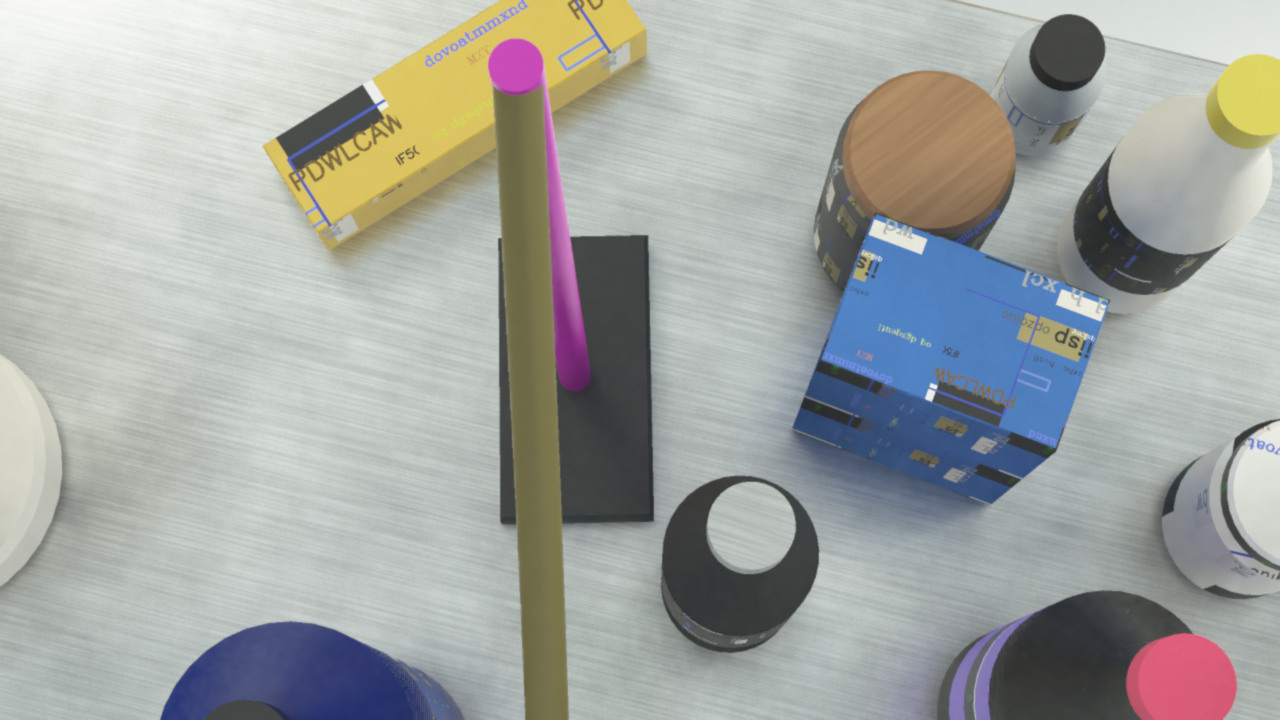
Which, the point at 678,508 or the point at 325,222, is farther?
the point at 325,222

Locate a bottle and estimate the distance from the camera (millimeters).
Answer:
[737,562], 749 millimeters

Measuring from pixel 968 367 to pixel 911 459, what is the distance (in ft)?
0.420

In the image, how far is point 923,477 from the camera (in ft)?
3.211

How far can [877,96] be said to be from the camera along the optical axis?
87.6cm

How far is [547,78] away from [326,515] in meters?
0.219

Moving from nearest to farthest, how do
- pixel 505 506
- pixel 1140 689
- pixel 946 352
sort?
1. pixel 1140 689
2. pixel 946 352
3. pixel 505 506

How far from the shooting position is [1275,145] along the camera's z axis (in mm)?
1015

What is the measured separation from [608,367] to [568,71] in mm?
134

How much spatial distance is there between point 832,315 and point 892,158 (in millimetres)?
143

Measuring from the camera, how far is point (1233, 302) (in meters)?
1.001

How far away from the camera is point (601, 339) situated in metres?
0.984

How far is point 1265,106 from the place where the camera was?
0.778 meters

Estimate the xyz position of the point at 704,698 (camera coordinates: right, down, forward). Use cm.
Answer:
(2.8, 14.9, 96.9)

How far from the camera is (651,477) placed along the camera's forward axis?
97.3cm

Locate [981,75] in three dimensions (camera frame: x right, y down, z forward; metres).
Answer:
(0.158, -0.132, 1.022)

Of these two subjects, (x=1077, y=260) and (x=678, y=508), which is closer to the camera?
(x=678, y=508)

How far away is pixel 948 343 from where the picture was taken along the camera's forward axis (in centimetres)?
82.9
